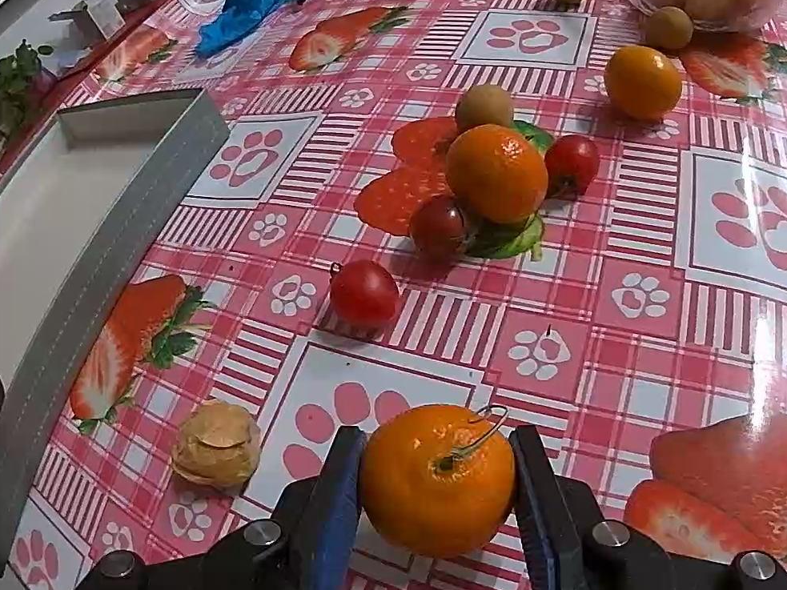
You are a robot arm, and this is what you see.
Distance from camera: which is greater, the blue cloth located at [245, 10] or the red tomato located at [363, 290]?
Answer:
the blue cloth
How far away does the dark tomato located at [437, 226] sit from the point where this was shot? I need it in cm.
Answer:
16.9 cm
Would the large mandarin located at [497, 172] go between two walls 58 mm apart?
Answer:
yes
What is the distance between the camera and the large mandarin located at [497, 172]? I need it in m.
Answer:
0.160 m
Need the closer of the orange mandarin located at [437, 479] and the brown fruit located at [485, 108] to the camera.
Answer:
the orange mandarin
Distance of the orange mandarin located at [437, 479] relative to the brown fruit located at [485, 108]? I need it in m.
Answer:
0.156 m
